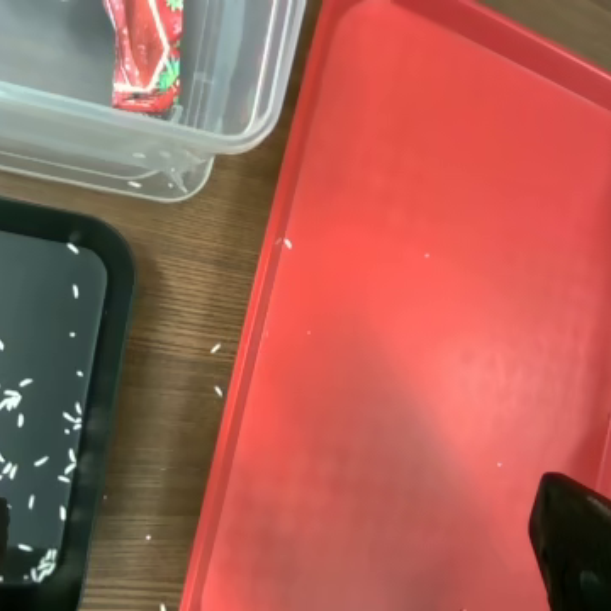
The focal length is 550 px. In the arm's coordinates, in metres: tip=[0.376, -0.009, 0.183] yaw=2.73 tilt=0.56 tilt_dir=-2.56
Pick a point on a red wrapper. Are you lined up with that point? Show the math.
Red wrapper: pixel (145, 53)
Going straight down, the gripper lands at: (143, 375)
Error right in the image ≈ -0.004 m
Error up in the image ≈ 0.153 m
Image right, in the arm's axes = (cos(yaw), sin(yaw)) = (cos(2.73), sin(2.73)) = (-0.916, 0.400)
Image up, in the arm's axes = (-sin(yaw), cos(yaw)) = (-0.400, -0.916)
Move = error right × image right + error up × image up = -0.004 × (-0.916, 0.400) + 0.153 × (-0.400, -0.916) = (-0.058, -0.142) m
Goal = tip + move = (0.376, -0.009) + (-0.058, -0.142) = (0.318, -0.151) m
Length of the move = √((-0.058)² + (-0.142)²) = 0.153 m
Lined up (within 0.02 m)? 0.153 ≥ 0.02, so no
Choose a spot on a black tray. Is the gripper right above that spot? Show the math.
Black tray: pixel (107, 341)
Going straight down, the gripper lands at: (143, 375)
Error right in the image ≈ -0.018 m
Error up in the image ≈ 0.017 m
Image right, in the arm's axes = (cos(yaw), sin(yaw)) = (cos(2.73), sin(2.73)) = (-0.916, 0.400)
Image up, in the arm's axes = (-sin(yaw), cos(yaw)) = (-0.400, -0.916)
Move = error right × image right + error up × image up = -0.018 × (-0.916, 0.400) + 0.017 × (-0.400, -0.916) = (0.010, -0.023) m
Goal = tip + move = (0.376, -0.009) + (0.010, -0.023) = (0.386, -0.032) m
Length of the move = √(0.010² + (-0.023)²) = 0.025 m
Lined up (within 0.02 m)? 0.025 ≥ 0.02, so no
